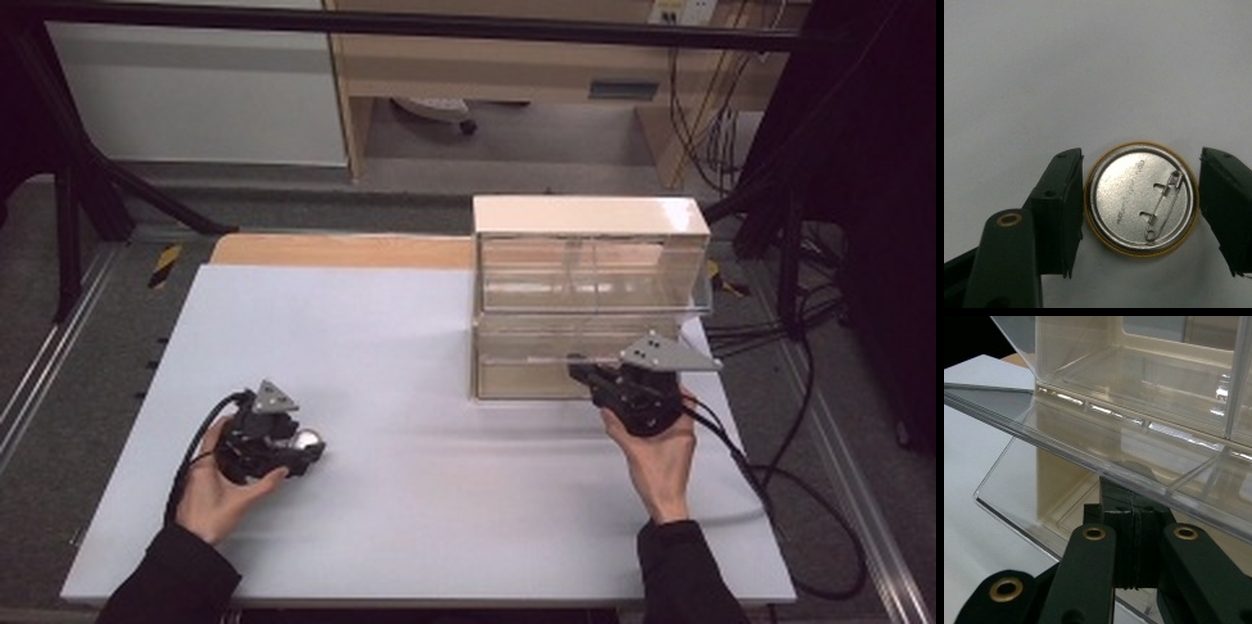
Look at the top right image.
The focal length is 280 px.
I need the width of the round pin badge at (1140, 199). Answer in millimeters. 36 mm
